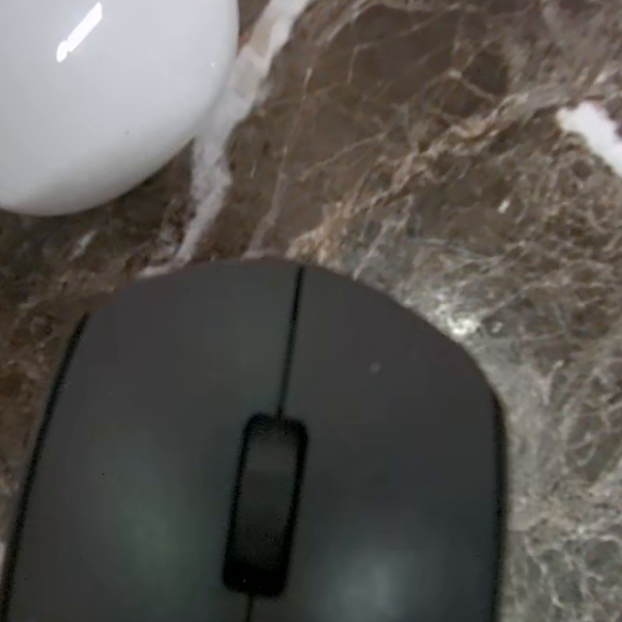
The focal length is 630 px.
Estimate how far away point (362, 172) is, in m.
0.120
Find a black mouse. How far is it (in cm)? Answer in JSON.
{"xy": [253, 558], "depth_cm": 6.4}
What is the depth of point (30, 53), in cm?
8.4
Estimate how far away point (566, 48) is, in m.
0.117
